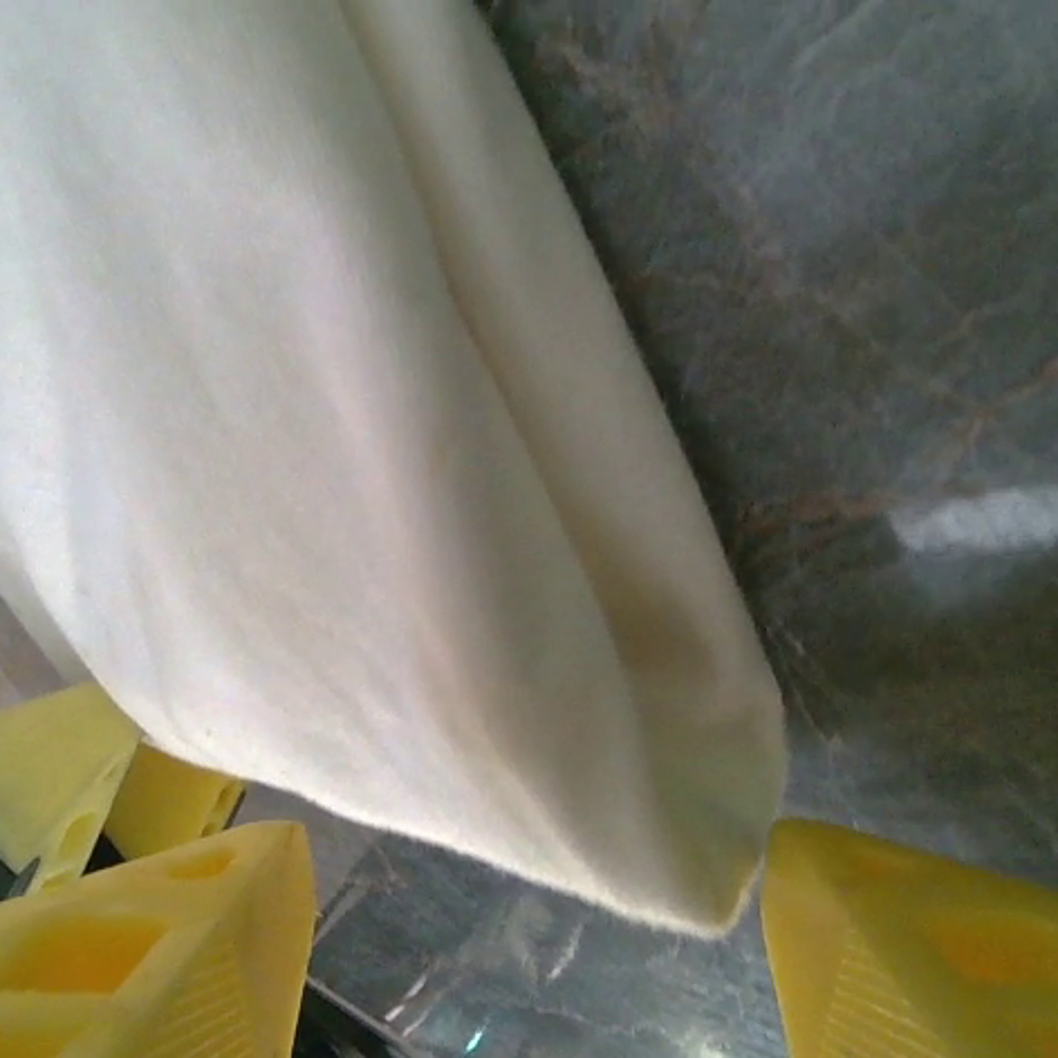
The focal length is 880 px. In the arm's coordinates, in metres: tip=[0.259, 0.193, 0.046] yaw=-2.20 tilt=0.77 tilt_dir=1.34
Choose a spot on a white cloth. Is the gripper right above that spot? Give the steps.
White cloth: pixel (279, 234)
Going straight down, the gripper lands at: (537, 860)
Error right in the image ≈ -0.039 m
Error up in the image ≈ 0.055 m
Image right, in the arm's axes = (cos(yaw), sin(yaw)) = (cos(-2.20), sin(-2.20)) = (-0.589, -0.808)
Image up, in the arm's axes = (-sin(yaw), cos(yaw)) = (0.808, -0.589)
Move = error right × image right + error up × image up = -0.039 × (-0.589, -0.808) + 0.055 × (0.808, -0.589) = (0.067, -0.001) m
New position = tip + move = (0.259, 0.193) + (0.067, -0.001) = (0.326, 0.192) m
Distance to move = √(0.067² + (-0.001)²) = 0.067 m
Lined up (within 0.02 m)? 0.067 ≥ 0.02, so no
